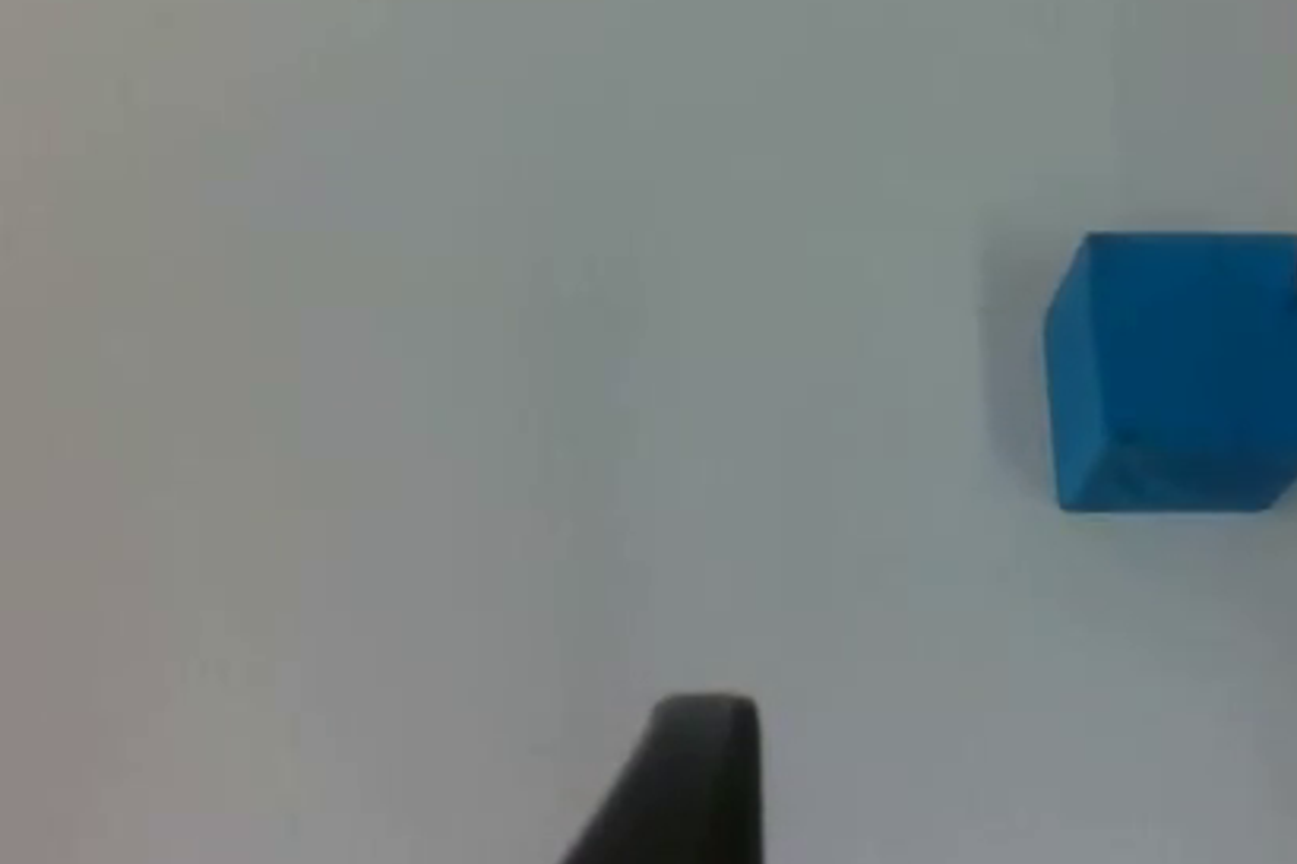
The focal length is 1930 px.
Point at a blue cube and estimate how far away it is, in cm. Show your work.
Position in the image: (1187, 371)
Edge pixels: (1187, 235), (1187, 511)
Span in the image = 511 - 235 = 276 px
Real span ~ 6.3 cm
Distance from the camera = focal length * real span / span in the image = 1930 * 6.3 / 276 = 44.1 cm
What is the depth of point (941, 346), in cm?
46.1
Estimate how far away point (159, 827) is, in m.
0.398
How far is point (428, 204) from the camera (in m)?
0.464
